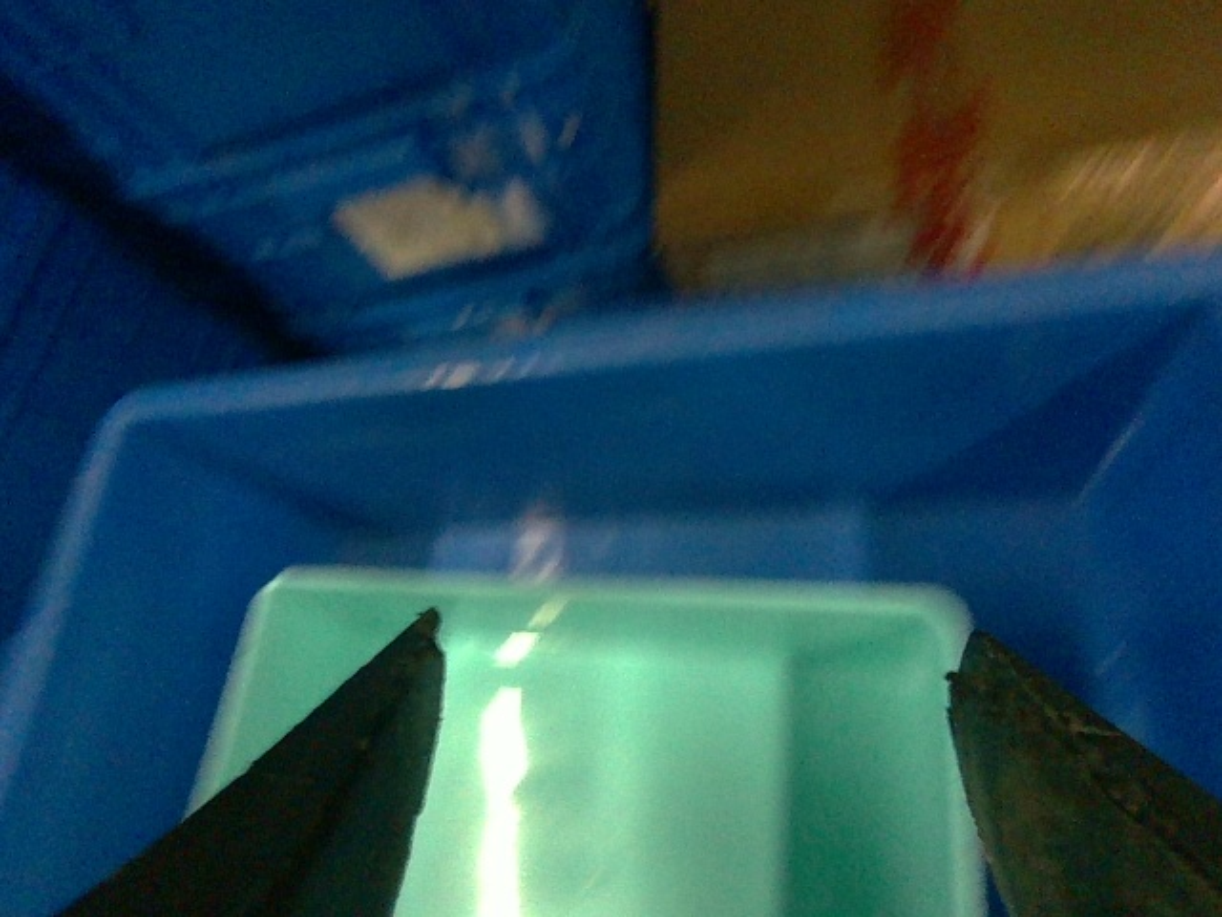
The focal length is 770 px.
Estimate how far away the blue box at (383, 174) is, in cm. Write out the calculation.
Actual size ≈ 34.1 cm
Endpoints: (111, 174), (650, 174)
Apparent size = 650 − 111 = 539 px
Distance from the camera = focal length × actual size / apparent size = 770 × 34.1 / 539 = 48.7 cm
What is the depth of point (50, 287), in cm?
49.6
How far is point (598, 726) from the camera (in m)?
0.397
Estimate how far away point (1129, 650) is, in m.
0.318
